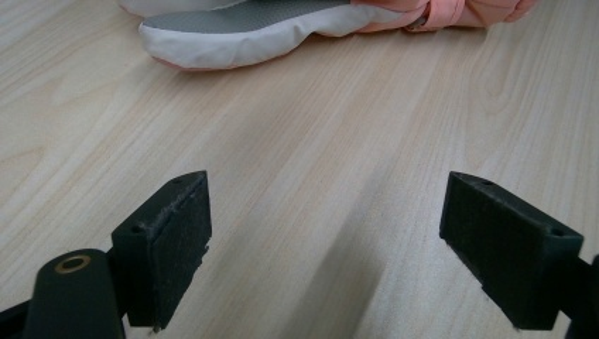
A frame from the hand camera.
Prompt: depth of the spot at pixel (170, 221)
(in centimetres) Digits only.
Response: 7.0

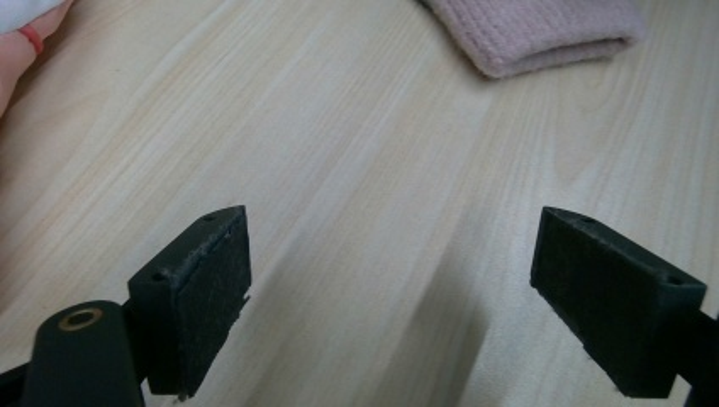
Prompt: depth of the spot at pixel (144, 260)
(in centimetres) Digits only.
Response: 11.5

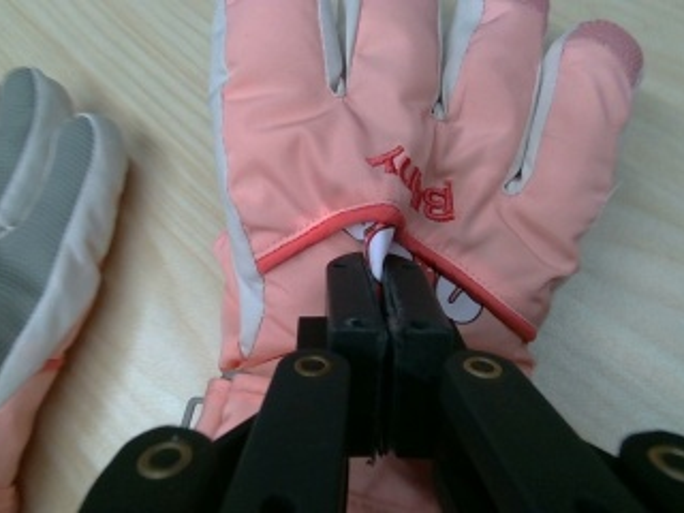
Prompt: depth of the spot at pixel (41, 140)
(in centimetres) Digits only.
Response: 16.1

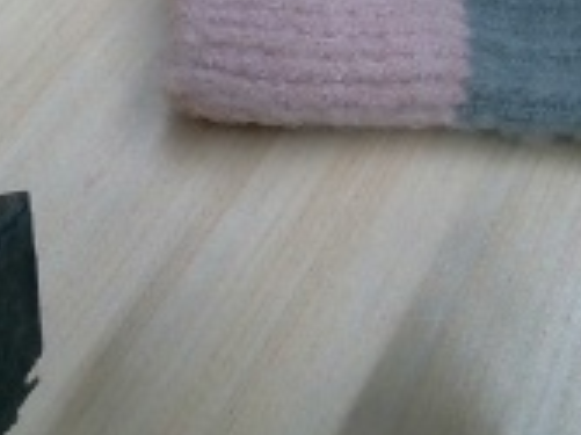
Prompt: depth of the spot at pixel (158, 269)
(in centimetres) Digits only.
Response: 12.7

